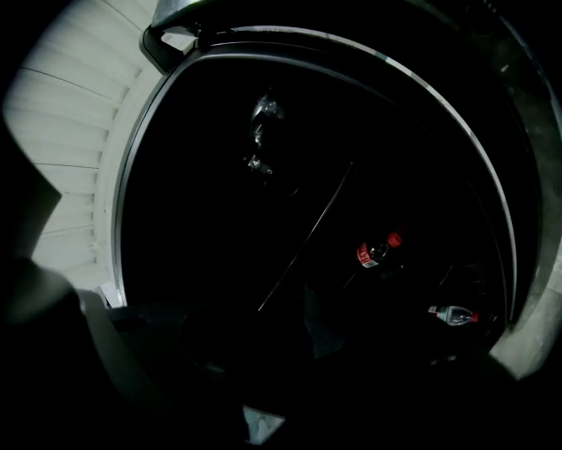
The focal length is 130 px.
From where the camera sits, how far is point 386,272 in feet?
0.795

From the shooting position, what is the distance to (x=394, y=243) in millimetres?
207

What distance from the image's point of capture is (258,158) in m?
0.106

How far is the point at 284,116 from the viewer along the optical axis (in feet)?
0.259

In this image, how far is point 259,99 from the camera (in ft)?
0.253

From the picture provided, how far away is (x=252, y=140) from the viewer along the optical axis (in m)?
0.112
